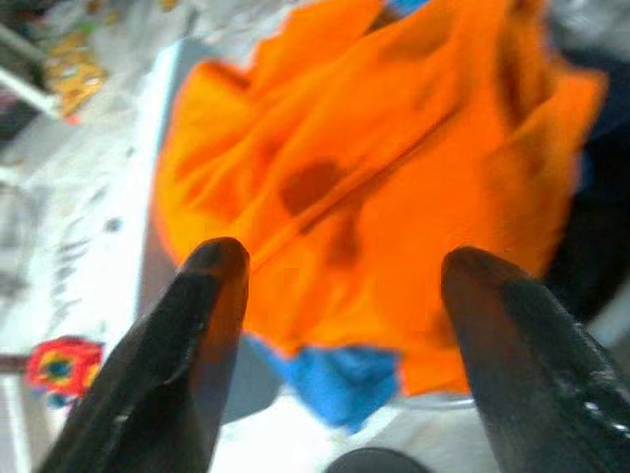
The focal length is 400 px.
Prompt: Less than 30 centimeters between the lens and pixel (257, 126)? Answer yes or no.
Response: yes

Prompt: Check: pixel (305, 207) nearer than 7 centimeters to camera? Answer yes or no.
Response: no

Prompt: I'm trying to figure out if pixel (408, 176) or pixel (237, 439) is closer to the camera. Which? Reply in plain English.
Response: pixel (408, 176)

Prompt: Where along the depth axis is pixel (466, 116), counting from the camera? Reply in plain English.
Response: Somewhere near 15.6 centimeters.

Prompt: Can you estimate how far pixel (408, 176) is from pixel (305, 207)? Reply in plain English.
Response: About 4.3 centimeters, straight-line.

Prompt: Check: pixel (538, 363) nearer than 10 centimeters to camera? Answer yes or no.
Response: yes

